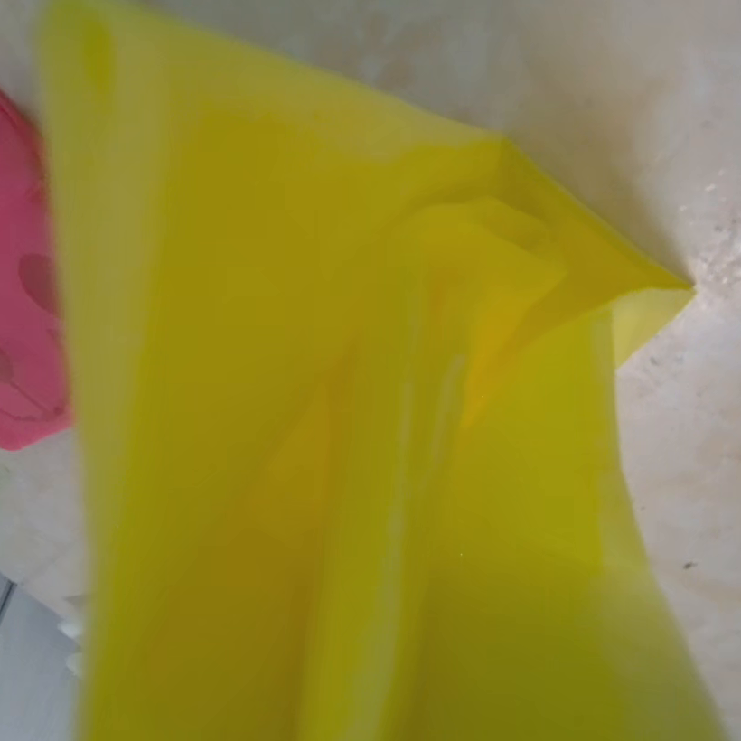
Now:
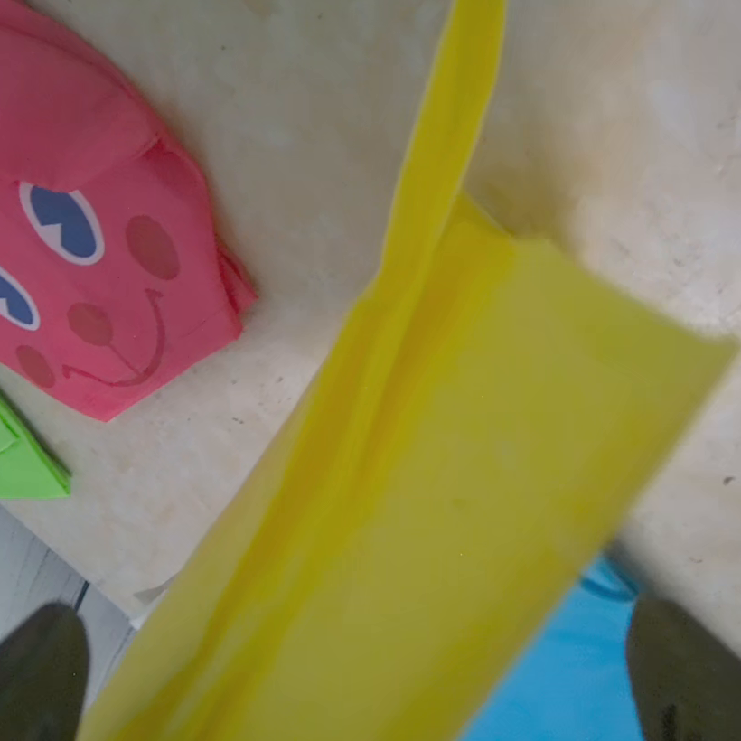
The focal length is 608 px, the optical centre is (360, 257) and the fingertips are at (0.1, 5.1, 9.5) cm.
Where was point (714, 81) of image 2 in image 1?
[717, 179]
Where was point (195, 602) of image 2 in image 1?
out of view
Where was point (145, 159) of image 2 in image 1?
[33, 195]
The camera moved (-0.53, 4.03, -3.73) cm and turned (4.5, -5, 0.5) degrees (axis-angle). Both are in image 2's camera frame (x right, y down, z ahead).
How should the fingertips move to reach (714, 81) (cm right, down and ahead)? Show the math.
Same point in image 1: (717, 179)
Lens distortion: small
Corrected for the turn = (717, 179) rotated by (-4.5, 5, -0.5) degrees = (789, 221)
Parallax in y = 221 − 81 = 140 px
Pixels from centre = 221 − 257 = -36 px
Depth = (focal length × move down − pixels from centre × move ahead) / parallax = (608 × 4.03 − (-36) × (-3.73)) / 140 = (2450.24 − 134.28) / 140 = 2315.96 / 140 = 16.5 cm
Right of the camera ≈ 9.6 cm
Down from the camera ≈ -4.5 cm
From the fingertips = (right, down, depth) − fingertips = (9.6, -4.5, 16.5) − (0.1, 5.1, 9.5) = (9.5, -9.6, 7.0) cm
Between the fingers? no
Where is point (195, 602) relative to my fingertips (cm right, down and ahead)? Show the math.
Same point in image 1: out of view, so can't triangulate
Depth ≈ 12.9 cm
Right of the camera ≈ -3.5 cm
Down from the camera ≈ 6.8 cm
From the fingertips = (right, down, depth) − fingertips = (-3.5, 6.8, 12.9) − (0.1, 5.1, 9.5) = (-3.6, 1.7, 3.4) cm
Between the fingers? no
